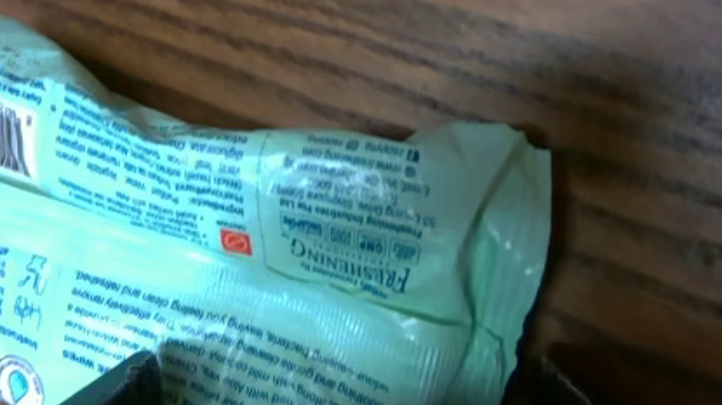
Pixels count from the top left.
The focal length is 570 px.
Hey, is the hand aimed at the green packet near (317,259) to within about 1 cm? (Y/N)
N
